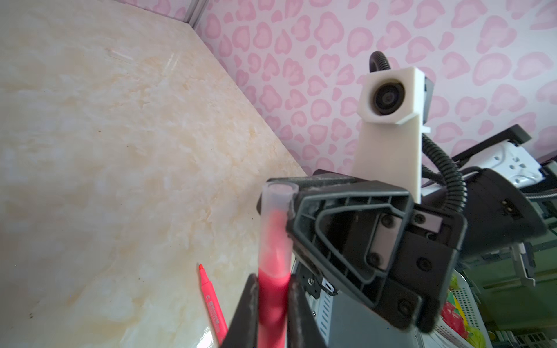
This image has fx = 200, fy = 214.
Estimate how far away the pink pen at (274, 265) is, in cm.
8.4
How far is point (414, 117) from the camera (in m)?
0.126
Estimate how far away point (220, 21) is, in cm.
68.2
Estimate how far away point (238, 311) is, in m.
0.070
